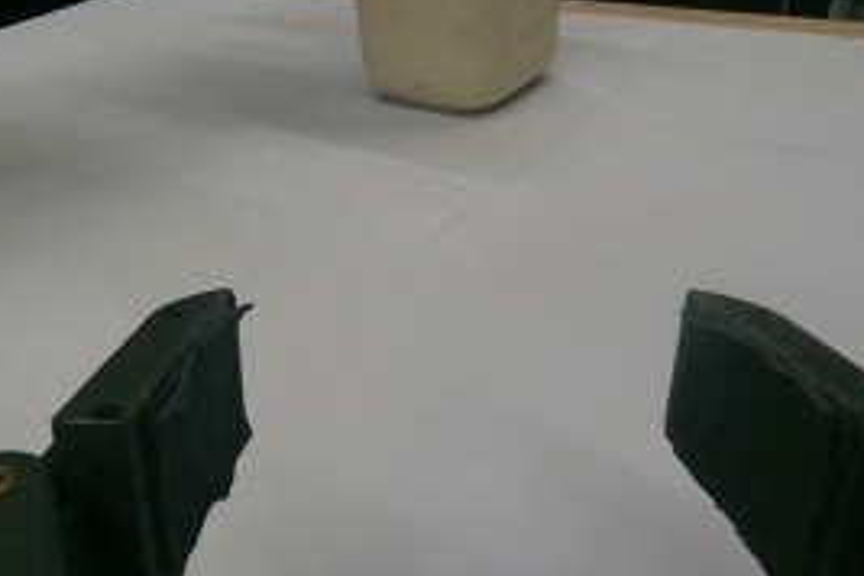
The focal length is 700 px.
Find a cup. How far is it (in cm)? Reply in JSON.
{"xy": [457, 21], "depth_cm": 30.3}
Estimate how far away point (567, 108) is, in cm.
33.1
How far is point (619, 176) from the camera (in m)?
0.28
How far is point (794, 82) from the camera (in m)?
0.33
